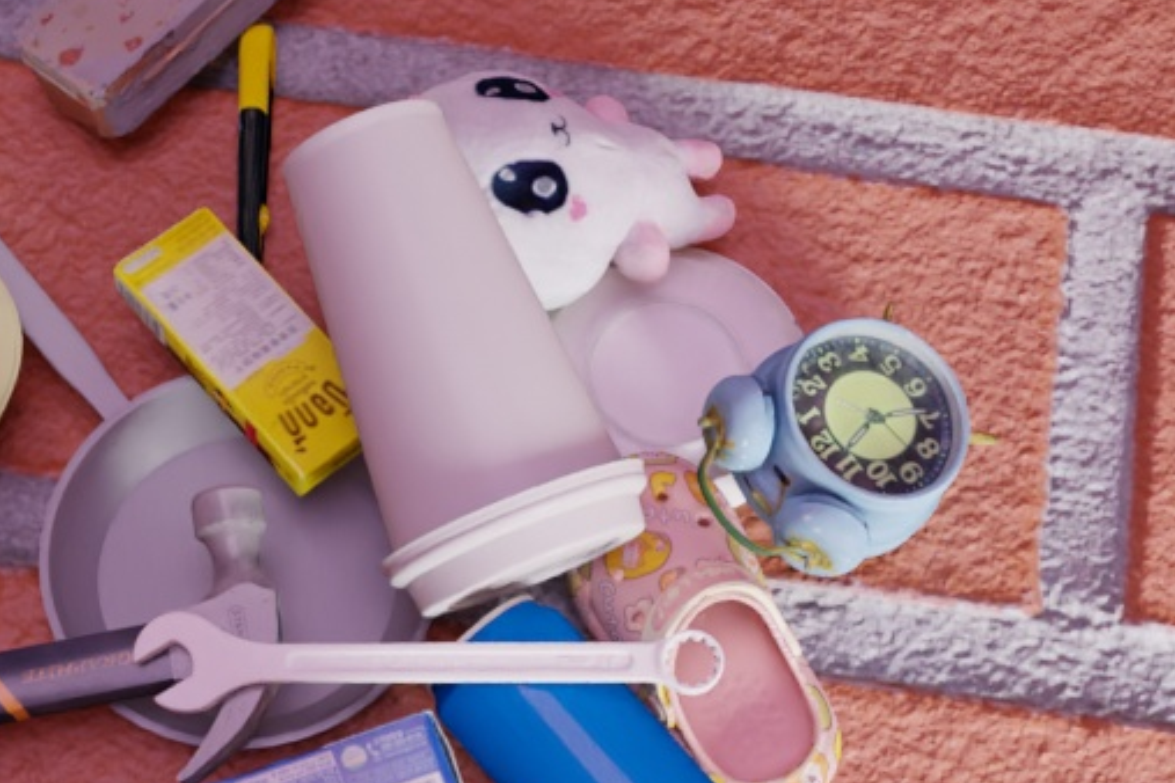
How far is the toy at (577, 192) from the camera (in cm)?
109.8
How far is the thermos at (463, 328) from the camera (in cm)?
99.9
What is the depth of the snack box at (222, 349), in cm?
106.4
